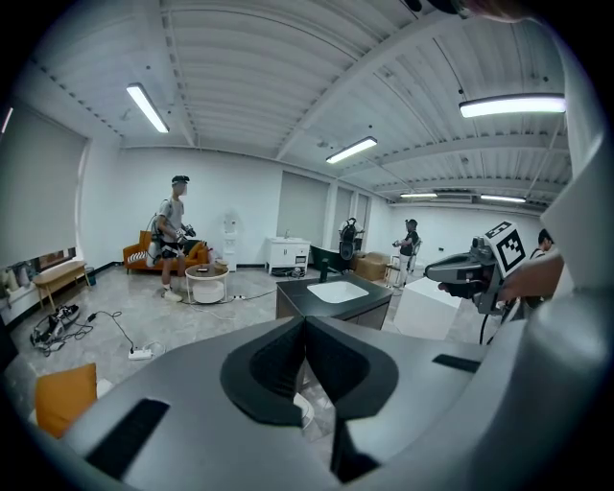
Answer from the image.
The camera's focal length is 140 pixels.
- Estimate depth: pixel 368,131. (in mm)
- 1947mm
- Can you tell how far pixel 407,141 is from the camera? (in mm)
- 1896mm
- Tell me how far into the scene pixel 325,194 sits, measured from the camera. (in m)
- 4.172m
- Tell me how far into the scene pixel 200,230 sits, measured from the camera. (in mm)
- 2811mm
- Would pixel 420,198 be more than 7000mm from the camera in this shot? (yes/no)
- No
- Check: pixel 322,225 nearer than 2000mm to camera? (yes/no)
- No
